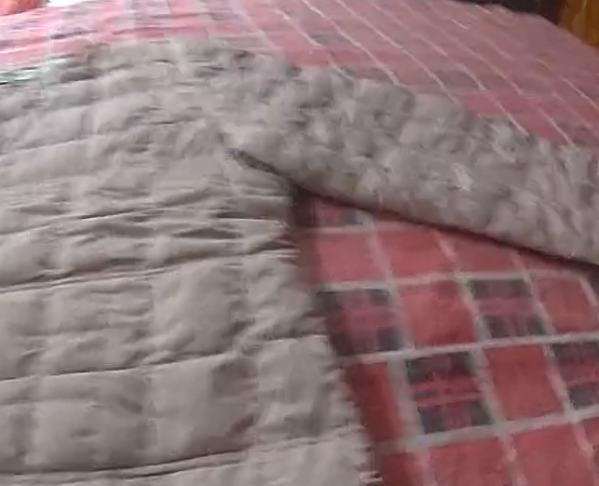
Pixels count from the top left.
Operator: Judge whether point [318, 316] lies more than 27 inches away from the camera.
Robot: no
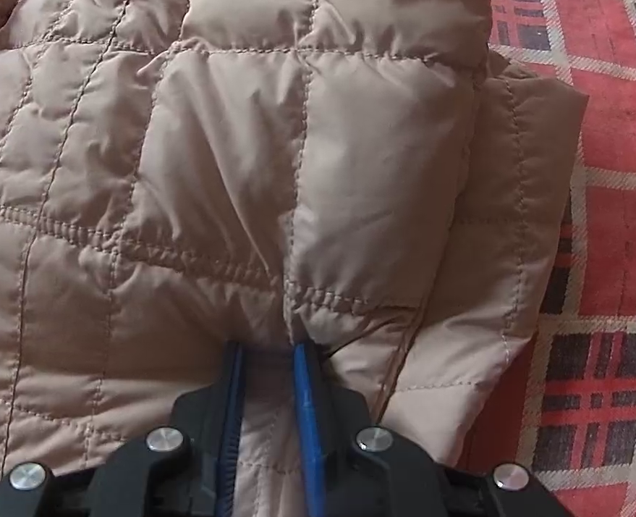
Operator: Judge whether point [189, 261] lies more than 2 inches away from the camera.
Robot: yes
